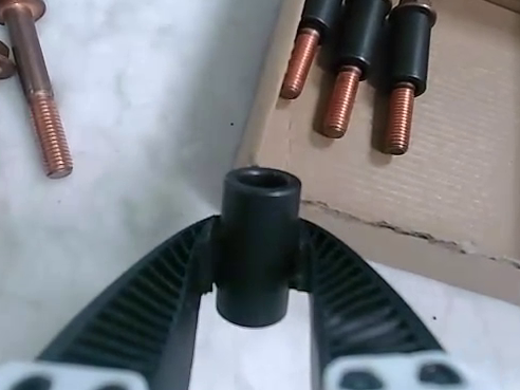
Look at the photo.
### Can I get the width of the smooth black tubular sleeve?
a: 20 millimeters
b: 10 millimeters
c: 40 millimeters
a

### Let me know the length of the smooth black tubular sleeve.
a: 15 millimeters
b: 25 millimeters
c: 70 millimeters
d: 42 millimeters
d

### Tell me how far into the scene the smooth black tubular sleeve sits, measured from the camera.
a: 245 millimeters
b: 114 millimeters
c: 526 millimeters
b

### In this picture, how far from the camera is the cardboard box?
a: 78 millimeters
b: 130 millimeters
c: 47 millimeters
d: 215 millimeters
d

